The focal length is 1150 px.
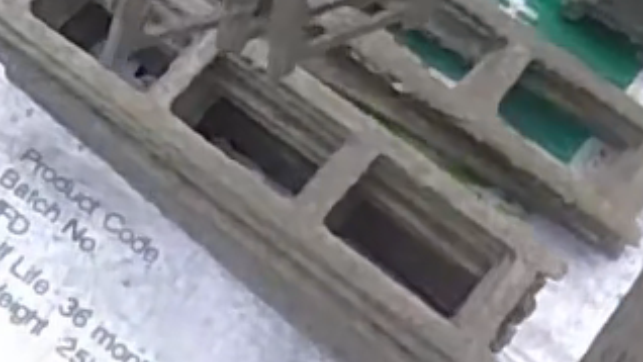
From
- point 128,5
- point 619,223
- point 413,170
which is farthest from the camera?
point 619,223

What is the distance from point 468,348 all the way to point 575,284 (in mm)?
179

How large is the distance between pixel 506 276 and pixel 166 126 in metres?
0.219

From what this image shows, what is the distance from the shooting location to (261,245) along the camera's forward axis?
27.37 inches

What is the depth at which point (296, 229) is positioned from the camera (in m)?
0.675

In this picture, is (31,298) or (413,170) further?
(31,298)

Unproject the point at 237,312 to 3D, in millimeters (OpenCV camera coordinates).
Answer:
(-57, 90, 786)

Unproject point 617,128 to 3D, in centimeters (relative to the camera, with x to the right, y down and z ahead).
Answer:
(20.6, -3.7, 81.5)

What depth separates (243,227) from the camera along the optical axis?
2.279 feet

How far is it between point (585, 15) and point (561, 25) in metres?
0.019

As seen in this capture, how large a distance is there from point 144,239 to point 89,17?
15.9 cm

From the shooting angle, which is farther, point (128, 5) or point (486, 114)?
point (486, 114)

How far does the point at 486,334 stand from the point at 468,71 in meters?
0.234

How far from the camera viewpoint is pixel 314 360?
77.9 cm

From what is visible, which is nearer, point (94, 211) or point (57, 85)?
point (57, 85)

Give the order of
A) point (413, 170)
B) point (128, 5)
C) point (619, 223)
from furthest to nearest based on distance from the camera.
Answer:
point (619, 223) > point (413, 170) > point (128, 5)

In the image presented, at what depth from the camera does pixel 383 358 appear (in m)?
0.698

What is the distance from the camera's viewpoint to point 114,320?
778mm

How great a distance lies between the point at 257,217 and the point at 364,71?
178 mm

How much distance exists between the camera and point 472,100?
2.625ft

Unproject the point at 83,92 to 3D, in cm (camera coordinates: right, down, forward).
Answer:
(-14.9, -5.6, 71.2)

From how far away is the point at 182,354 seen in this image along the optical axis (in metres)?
0.775

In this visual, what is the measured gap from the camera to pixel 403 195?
2.322ft
